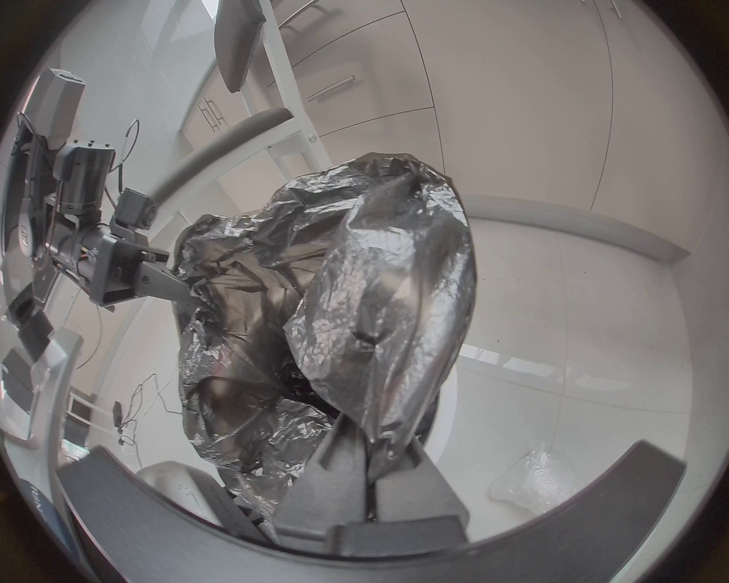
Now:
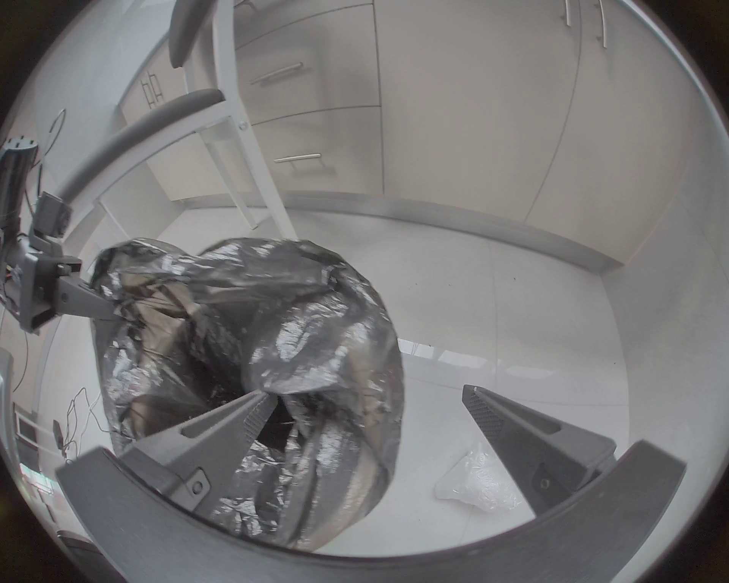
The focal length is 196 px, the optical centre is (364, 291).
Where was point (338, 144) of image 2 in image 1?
[399, 147]
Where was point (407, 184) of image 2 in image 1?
[470, 180]
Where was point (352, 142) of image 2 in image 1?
[412, 144]
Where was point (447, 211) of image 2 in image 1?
[512, 205]
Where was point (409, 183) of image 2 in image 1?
[471, 178]
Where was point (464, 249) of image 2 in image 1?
[533, 243]
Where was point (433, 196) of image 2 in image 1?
[496, 190]
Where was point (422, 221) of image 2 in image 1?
[487, 217]
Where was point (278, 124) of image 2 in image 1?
[339, 134]
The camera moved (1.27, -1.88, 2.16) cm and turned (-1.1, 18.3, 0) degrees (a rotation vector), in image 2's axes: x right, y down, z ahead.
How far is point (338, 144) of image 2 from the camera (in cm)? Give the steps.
Match in image 1: (399, 147)
Lens distortion: too large to triangulate
Depth ~ 40.8 cm
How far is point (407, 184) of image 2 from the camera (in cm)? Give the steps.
Match in image 1: (470, 180)
Lens distortion: too large to triangulate
Depth ~ 44.6 cm
